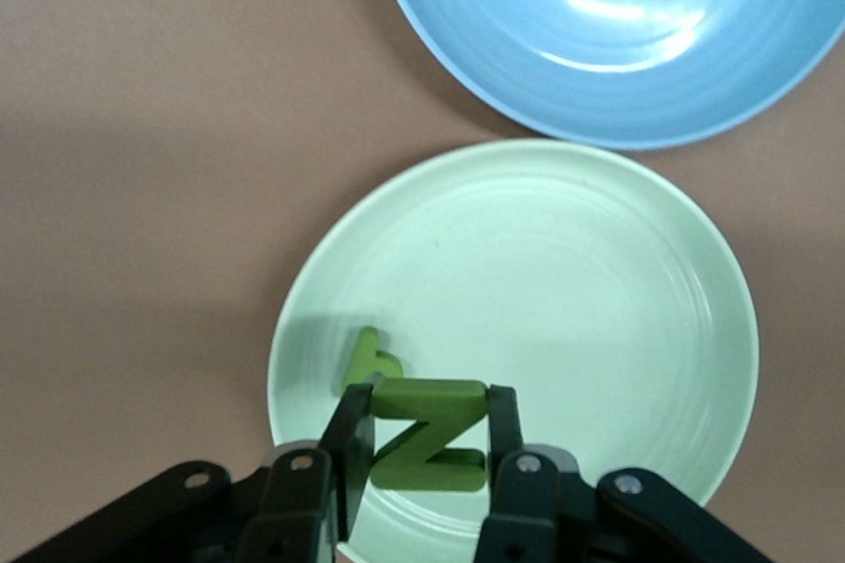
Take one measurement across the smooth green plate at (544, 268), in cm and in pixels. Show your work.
Real size ≈ 18.3 cm
Opposite edges: (298, 275), (756, 339)
Size in the image = √((756 - 298)² + (339 - 275)²) = 462 px
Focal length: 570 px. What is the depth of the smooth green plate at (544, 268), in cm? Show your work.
Distance = focal length · real size / size in the image = 570 · 18.3 / 462 = 22.6 cm
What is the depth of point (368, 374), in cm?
23.1
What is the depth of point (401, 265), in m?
0.234
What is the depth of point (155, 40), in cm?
21.2
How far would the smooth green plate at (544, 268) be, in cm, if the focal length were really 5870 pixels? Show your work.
Distance = focal length · real size / size in the image = 5870 · 18.3 / 462 = 232.5 cm
